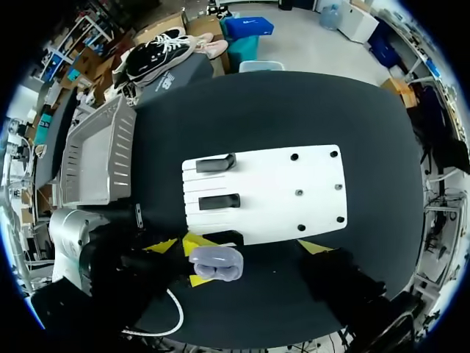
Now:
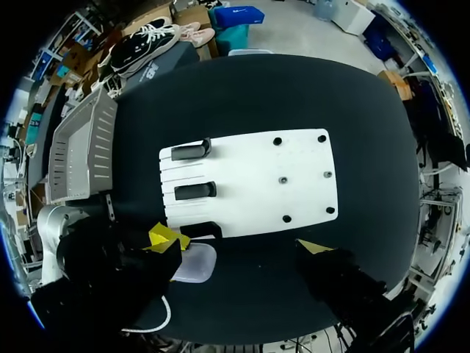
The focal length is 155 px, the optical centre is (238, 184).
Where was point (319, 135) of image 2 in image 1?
[331, 151]
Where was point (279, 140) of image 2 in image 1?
[296, 155]
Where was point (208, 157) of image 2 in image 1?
[231, 170]
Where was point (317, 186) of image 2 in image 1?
[329, 197]
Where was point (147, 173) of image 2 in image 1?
[167, 182]
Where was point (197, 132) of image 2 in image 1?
[217, 145]
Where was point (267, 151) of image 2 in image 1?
[285, 165]
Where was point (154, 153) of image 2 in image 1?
[176, 164]
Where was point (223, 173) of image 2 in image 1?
[244, 186]
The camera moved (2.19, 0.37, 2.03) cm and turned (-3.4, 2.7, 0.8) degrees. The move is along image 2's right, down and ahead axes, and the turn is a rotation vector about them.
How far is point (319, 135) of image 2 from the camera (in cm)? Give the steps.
In image 1: (331, 151)
Lens distortion: too large to triangulate
Depth by eye ≈ 23.0 cm
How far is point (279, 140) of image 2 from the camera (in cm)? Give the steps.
In image 1: (296, 155)
Lens distortion: small
Without the rotation = (296, 155) rotated by (3.4, -2.7, -0.8) degrees = (288, 145)
Parallax in x = 288 - 279 = 9 px, too small to triangulate
Depth by eye ≈ 22.4 cm
